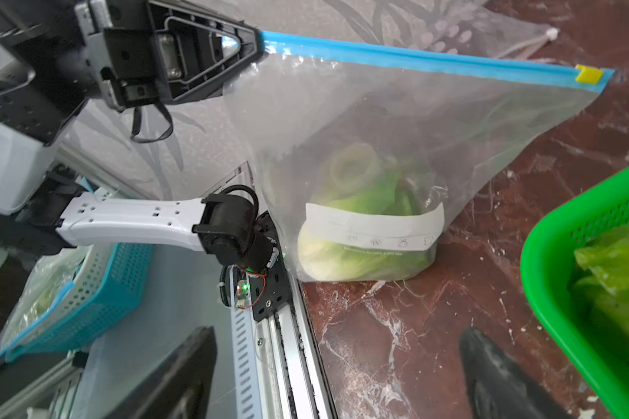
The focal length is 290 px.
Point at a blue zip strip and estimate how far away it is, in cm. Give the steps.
Location: (281, 43)
Endpoints: (264, 43), (608, 81)
Apparent size = √((608 − 264)² + (81 − 43)²) = 346 px
True size ≈ 21.3 cm
Depth = focal length × true size / apparent size = 290 × 21.3 / 346 = 17.9 cm
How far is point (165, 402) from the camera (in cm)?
6.8
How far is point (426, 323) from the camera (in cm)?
35.2
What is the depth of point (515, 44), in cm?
52.9
